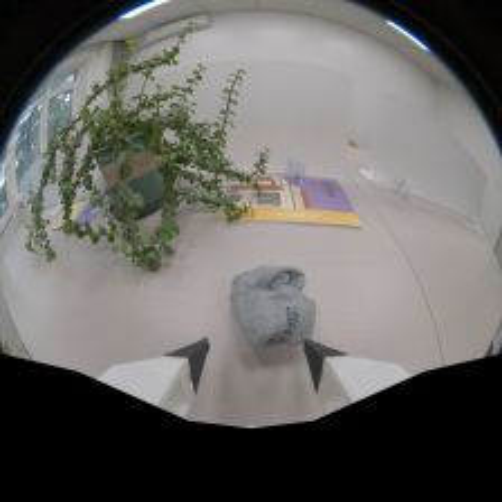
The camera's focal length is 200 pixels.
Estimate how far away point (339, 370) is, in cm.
8.0
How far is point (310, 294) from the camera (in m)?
0.227
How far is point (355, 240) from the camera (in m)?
0.298
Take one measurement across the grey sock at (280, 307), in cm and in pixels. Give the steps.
Actual size ≈ 7.7 cm
Edges: (231, 307), (314, 307)
Size in the image = 314 - 231 = 83 px
